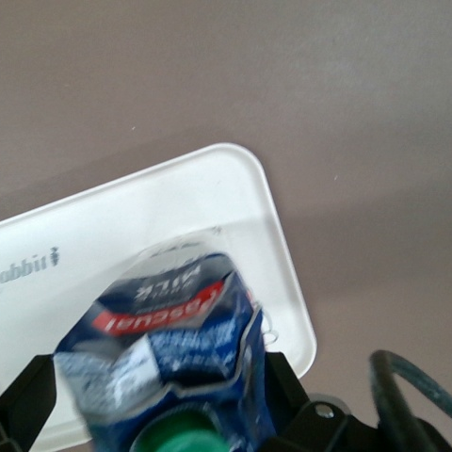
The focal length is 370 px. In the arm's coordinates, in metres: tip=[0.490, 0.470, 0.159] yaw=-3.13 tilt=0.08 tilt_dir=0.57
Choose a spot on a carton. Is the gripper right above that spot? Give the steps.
Carton: pixel (158, 391)
Spot straight below the gripper: (160, 360)
Offset right in the image ≈ 0.006 m
Offset up in the image ≈ 0.015 m (measured parallel to the ground, though from here the point appears below the landing spot)
Image right, in the arm's axes = (cos(yaw), sin(yaw)) = (cos(-3.13), sin(-3.13)) = (-1.000, -0.012)
Image up, in the arm's axes = (-sin(yaw), cos(yaw)) = (0.012, -1.000)
Move = offset right × image right + offset up × image up = 0.006 × (-1.000, -0.012) + 0.015 × (0.012, -1.000) = (-0.006, -0.015) m
Goal = tip + move = (0.490, 0.470) + (-0.006, -0.015) = (0.484, 0.455) m
Length of the move = √((-0.006)² + (-0.015)²) = 0.016 m
Lined up (within 0.02 m)? 0.016 < 0.02, so yes
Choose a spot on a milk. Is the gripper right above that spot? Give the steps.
Milk: pixel (171, 338)
Spot straight below the gripper: (160, 360)
Offset right in the image ≈ 0.010 m
Offset up in the image ≈ 0.031 m
Image right, in the arm's axes = (cos(yaw), sin(yaw)) = (cos(-3.13), sin(-3.13)) = (-1.000, -0.012)
Image up, in the arm's axes = (-sin(yaw), cos(yaw)) = (0.012, -1.000)
Move = offset right × image right + offset up × image up = 0.010 × (-1.000, -0.012) + 0.031 × (0.012, -1.000) = (-0.010, -0.031) m
Goal = tip + move = (0.490, 0.470) + (-0.010, -0.031) = (0.480, 0.439) m
Length of the move = √((-0.010)² + (-0.031)²) = 0.033 m
Lined up (within 0.02 m)? 0.033 ≥ 0.02, so no
